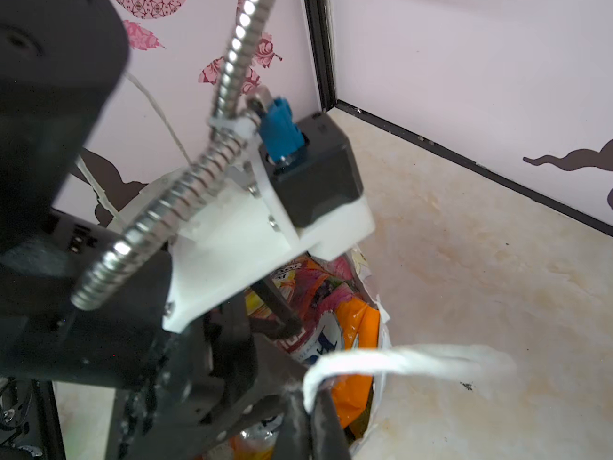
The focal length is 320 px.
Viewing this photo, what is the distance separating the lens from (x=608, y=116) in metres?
0.410

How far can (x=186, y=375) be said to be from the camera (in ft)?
0.364

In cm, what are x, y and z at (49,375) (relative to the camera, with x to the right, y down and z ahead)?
(-9.2, 4.9, 11.6)

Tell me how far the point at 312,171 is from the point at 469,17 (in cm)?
52.0

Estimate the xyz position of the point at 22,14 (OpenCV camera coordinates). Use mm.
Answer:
(-58, -41, 65)

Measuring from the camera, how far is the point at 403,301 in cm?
43.7

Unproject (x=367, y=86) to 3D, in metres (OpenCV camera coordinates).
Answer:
(0.138, -0.302, 0.711)

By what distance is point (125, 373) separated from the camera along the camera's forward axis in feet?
0.411

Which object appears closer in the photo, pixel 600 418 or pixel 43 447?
pixel 600 418

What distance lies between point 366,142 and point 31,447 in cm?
68.9

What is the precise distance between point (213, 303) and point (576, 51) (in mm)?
528

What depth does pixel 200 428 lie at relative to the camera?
0.128 m

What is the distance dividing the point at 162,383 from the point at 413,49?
0.629 m

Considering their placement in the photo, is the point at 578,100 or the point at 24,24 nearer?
the point at 24,24

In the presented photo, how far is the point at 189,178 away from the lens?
9.2cm

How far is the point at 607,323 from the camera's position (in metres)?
0.370

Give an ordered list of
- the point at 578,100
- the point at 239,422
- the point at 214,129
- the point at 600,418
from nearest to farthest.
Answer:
the point at 214,129
the point at 239,422
the point at 600,418
the point at 578,100

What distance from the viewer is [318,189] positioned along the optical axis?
11.3cm

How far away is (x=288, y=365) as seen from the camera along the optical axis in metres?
0.153

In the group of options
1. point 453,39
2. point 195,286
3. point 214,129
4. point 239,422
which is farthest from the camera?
point 453,39

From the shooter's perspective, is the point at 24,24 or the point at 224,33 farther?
the point at 224,33

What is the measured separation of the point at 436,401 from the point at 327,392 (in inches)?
12.81

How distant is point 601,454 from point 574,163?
35.9 cm
